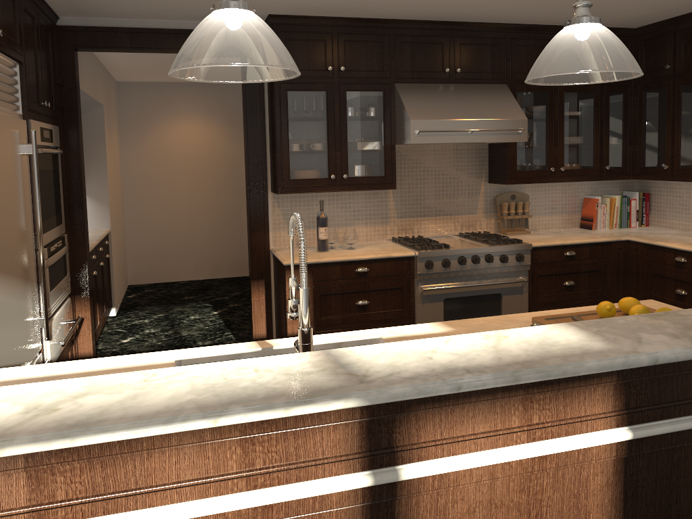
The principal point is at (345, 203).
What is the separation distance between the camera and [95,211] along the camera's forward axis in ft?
19.9

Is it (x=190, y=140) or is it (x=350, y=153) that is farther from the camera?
(x=190, y=140)

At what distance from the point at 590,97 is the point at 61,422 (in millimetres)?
4700

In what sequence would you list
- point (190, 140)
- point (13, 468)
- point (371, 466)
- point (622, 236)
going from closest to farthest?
point (13, 468)
point (371, 466)
point (622, 236)
point (190, 140)

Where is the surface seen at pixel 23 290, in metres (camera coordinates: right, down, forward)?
(-1.58, 0.43, 2.92)

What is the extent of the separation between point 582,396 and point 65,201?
360 cm

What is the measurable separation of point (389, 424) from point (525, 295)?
3.39 meters

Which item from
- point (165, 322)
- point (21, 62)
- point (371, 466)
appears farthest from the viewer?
point (165, 322)

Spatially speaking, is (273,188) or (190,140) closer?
(273,188)

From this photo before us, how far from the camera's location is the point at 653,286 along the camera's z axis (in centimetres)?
450

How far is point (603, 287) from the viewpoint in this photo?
185 inches

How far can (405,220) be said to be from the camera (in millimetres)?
4849

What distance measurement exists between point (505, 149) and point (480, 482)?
11.9 ft

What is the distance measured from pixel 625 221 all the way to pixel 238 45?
4.75 meters

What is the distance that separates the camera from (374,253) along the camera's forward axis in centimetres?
422

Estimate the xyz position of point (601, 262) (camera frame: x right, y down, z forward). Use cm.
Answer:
(200, 47, 467)

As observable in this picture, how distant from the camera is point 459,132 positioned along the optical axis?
4.28 meters

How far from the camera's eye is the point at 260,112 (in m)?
4.48

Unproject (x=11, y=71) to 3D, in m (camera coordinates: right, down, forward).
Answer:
(-1.67, -0.66, 2.98)

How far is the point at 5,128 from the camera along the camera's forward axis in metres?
2.74

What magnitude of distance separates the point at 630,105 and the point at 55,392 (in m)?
4.91

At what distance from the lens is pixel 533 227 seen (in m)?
5.17
